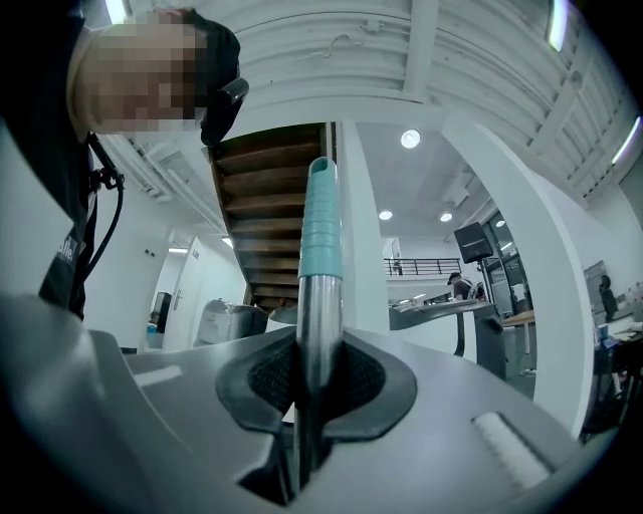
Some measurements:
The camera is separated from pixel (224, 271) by 3.29 meters.
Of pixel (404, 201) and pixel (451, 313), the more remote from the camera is pixel (404, 201).
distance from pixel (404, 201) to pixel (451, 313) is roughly 6.05 meters
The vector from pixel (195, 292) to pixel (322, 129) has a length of 3.19 meters.
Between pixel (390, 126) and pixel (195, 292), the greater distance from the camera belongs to pixel (390, 126).
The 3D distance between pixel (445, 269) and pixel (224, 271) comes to 8.57 meters.
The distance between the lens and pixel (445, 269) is 5.93 meters.
